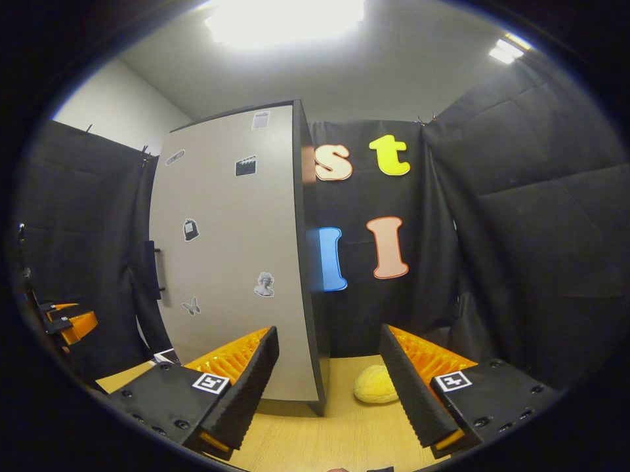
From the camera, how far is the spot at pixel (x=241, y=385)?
Approx. 6.8 cm.
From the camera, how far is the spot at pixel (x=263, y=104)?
Approx. 39.1 cm.
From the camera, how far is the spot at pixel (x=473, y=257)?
Approx. 61.7 cm.
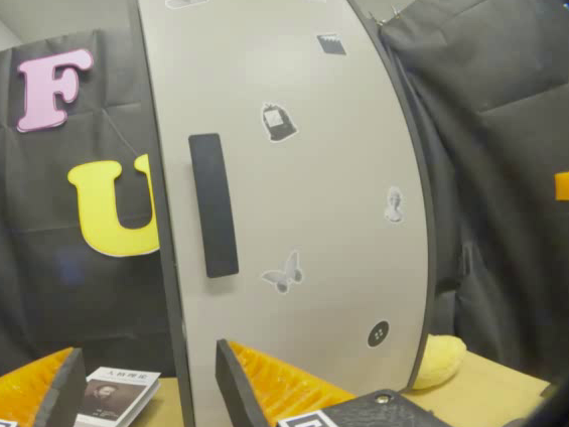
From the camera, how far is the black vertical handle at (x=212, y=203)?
Approx. 34.3 cm.
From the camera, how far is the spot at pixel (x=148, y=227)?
Approx. 81.8 cm.
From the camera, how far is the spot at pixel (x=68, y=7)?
Approx. 155.8 cm.
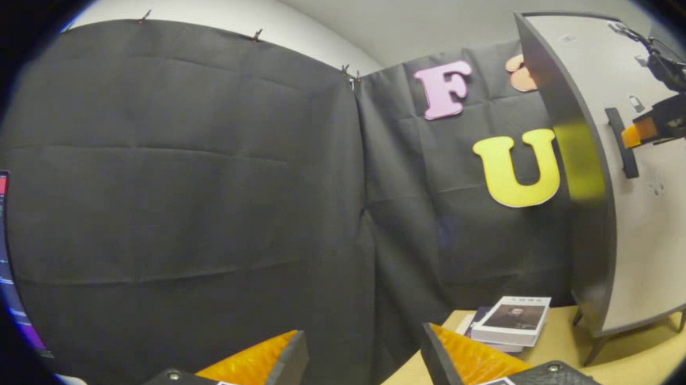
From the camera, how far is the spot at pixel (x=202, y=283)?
Approx. 55.3 cm.
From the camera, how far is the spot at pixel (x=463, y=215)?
Approx. 89.3 cm.
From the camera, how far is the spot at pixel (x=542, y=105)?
Approx. 71.8 cm.
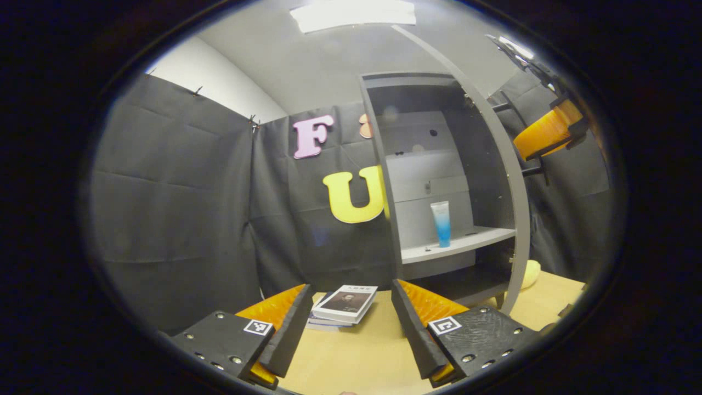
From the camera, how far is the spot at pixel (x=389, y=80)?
Approx. 46.0 cm.
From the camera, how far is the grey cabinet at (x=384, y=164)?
Approx. 40.3 cm.
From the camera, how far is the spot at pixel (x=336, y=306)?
Approx. 50.4 cm.
